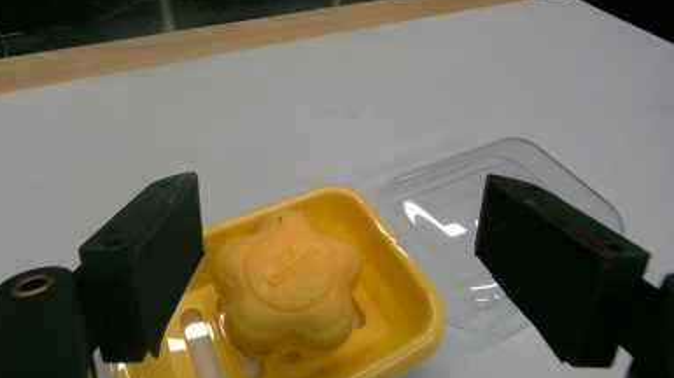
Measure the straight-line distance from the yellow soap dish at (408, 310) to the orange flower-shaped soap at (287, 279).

60 mm

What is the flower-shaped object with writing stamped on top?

It looks like a bar of soap.

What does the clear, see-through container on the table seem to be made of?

Transparent plastic.

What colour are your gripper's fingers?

They are black.

